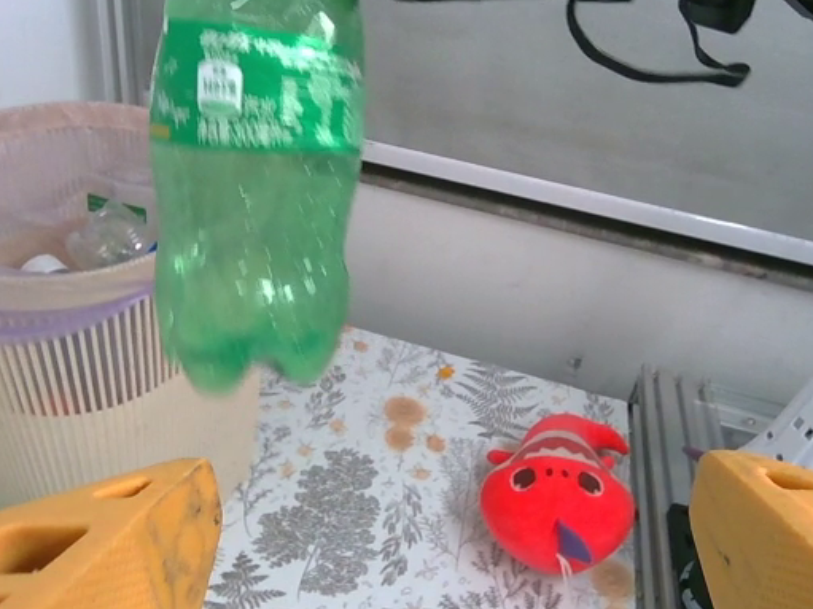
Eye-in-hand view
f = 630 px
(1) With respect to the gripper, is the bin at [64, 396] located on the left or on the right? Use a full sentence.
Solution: To reach the bin at [64, 396], the hand has to go left.
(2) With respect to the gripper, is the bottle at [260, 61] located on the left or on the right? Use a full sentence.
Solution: To reach the bottle at [260, 61], the hand has to go left.
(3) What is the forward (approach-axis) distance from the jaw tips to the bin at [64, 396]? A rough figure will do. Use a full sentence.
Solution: Measured along the approach axis, the fingertips are short of the bin at [64, 396] by 22 centimeters.
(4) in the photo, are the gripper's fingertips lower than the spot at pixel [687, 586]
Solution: No.
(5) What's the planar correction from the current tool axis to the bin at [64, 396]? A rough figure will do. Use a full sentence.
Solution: The sideways and vertical offset from the gripper's axis to the bin at [64, 396] is 23 centimeters left and 16 centimeters down.
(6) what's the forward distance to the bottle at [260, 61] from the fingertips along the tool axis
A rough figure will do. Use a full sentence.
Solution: Depth-wise, along the approach, the bottle at [260, 61] lies in front of the fingers by 9 centimeters.
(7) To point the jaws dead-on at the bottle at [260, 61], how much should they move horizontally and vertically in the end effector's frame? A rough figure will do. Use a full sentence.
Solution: The alignment correction needed for the bottle at [260, 61] in the gripper frame is 5 centimeters left and 5 centimeters up.
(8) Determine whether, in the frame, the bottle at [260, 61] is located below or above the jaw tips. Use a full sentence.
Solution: The bottle at [260, 61] appears above the jaw tips in the frame.
